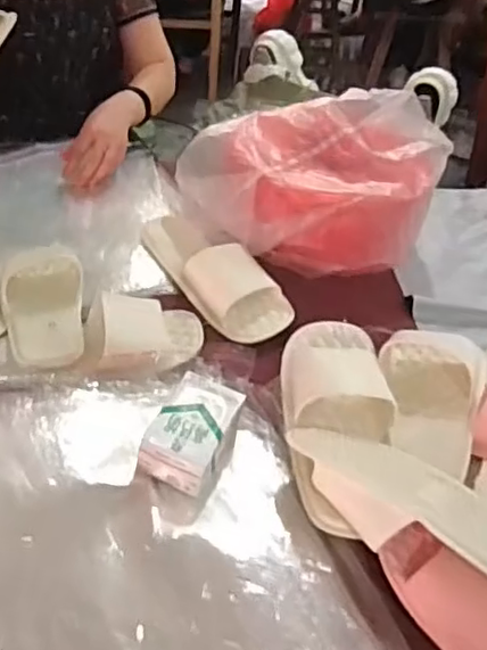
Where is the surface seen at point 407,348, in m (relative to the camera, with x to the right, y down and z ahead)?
(0.179, 0.023, 0.811)

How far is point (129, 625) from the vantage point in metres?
0.539

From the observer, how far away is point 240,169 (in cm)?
87.9

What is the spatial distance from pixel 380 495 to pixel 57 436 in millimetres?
283

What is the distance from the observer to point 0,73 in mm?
1066

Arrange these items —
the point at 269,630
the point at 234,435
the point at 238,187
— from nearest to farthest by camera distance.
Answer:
the point at 269,630, the point at 234,435, the point at 238,187

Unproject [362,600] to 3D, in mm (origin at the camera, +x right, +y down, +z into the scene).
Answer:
(88, 210, 580)

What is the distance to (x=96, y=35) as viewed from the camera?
3.621ft

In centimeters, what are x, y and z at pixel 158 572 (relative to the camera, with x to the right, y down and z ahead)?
(-7.0, 19.4, 56.6)

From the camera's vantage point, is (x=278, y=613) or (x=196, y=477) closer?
(x=278, y=613)

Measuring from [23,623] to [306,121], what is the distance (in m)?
0.656

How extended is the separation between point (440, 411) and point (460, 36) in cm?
200.9

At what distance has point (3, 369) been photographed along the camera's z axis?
0.705 metres

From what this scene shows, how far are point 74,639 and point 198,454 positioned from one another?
0.570 feet

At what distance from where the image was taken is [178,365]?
0.740 meters

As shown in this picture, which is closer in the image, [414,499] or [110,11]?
[414,499]

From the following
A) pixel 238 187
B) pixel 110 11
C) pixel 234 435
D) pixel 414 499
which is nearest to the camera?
pixel 414 499

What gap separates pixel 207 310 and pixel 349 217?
0.211 metres

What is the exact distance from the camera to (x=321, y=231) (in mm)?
865

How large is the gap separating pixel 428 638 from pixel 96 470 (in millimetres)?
286

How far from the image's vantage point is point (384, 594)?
0.579 m

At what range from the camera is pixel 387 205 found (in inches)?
33.50

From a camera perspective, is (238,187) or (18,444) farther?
(238,187)
